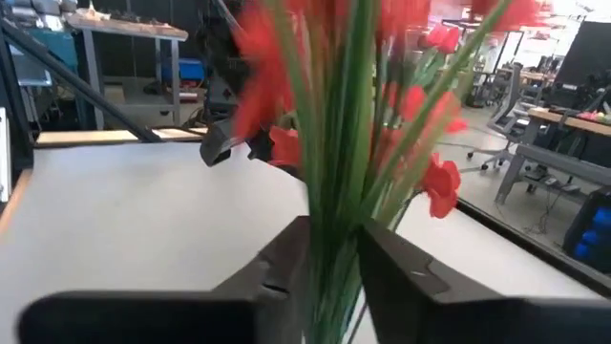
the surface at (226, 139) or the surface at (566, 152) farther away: the surface at (566, 152)
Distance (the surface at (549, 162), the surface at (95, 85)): 3.51 m
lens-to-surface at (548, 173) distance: 2.56 m
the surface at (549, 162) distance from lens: 2.36 m
